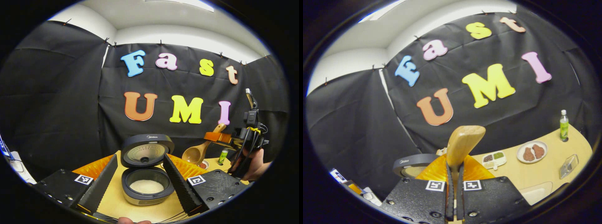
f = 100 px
Query: Guess how far the rice cooker seen at (x=147, y=186) is from the lens.
Result: 36.2 cm
Query: Is the point at (x=154, y=51) more remote from the camera than the point at (x=73, y=159)?
Result: Yes
Query: For my depth test, please say which of the point at (x=134, y=149) and the point at (x=142, y=170) is the farther object.
Result: The point at (x=142, y=170)
